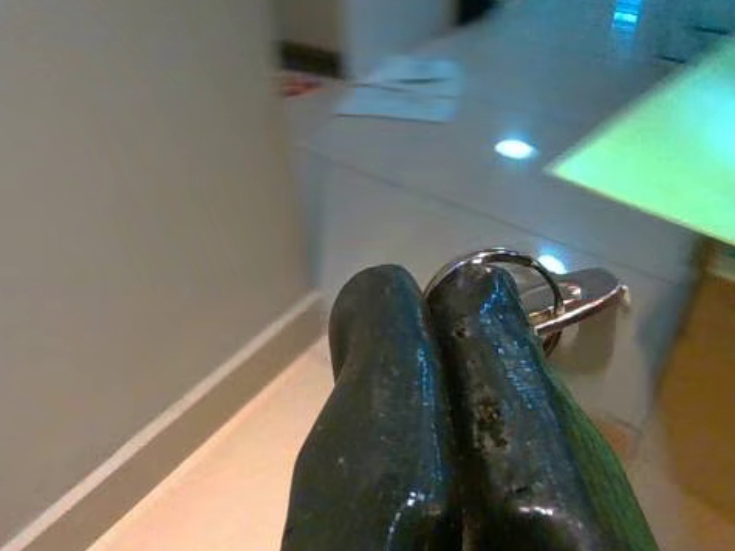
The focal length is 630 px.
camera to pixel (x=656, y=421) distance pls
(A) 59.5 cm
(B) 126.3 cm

(A) 59.5 cm

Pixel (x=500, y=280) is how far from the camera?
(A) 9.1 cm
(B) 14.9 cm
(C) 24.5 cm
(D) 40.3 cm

(A) 9.1 cm

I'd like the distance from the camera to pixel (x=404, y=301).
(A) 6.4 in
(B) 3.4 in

(B) 3.4 in

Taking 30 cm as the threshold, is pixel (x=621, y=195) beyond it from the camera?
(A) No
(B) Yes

(B) Yes

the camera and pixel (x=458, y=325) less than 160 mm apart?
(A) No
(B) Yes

(B) Yes

